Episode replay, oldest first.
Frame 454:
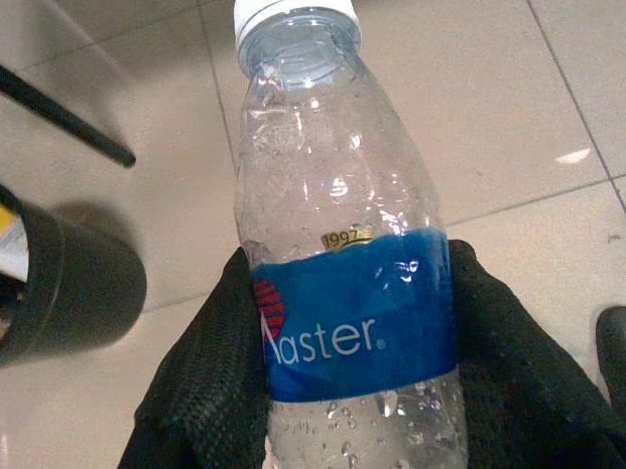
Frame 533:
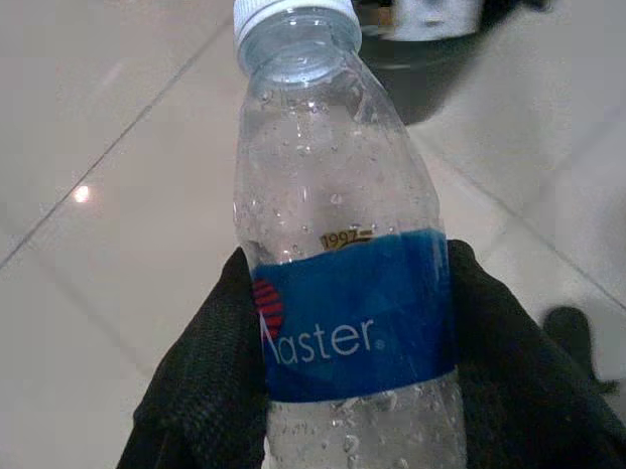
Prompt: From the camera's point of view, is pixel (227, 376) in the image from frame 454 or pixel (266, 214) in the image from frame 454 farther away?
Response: Pixel (266, 214) in the image from frame 454

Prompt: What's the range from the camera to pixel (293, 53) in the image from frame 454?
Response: Around 8.4 centimeters

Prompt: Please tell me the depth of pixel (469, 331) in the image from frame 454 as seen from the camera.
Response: Around 7.5 centimeters

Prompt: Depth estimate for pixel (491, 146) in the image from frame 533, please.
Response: Around 58.6 centimeters

